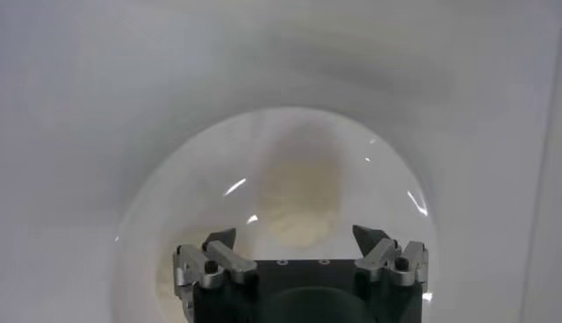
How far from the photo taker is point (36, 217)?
0.233m

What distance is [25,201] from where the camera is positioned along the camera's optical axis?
230 millimetres

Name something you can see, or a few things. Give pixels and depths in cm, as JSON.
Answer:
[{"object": "blurred baozi", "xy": [299, 197], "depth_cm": 28.1}]

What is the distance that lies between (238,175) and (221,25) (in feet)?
0.444

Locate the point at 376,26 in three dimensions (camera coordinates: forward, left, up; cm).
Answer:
(29.4, -9.5, 14.3)

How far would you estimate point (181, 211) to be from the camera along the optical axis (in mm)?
252

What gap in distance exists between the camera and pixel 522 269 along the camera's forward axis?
14.30 inches

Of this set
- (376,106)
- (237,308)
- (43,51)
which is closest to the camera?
(237,308)

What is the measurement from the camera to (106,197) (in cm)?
24.4

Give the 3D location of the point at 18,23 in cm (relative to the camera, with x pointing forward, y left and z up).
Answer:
(22.4, 20.6, 11.2)

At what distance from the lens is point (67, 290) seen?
0.790 feet

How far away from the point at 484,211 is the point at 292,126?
26.0cm

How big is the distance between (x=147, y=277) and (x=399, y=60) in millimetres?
322

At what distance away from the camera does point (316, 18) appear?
279mm

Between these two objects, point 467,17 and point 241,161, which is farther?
point 467,17

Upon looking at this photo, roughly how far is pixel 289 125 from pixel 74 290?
0.232 m

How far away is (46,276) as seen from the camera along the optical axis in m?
0.237

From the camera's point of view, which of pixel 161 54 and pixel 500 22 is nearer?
pixel 161 54
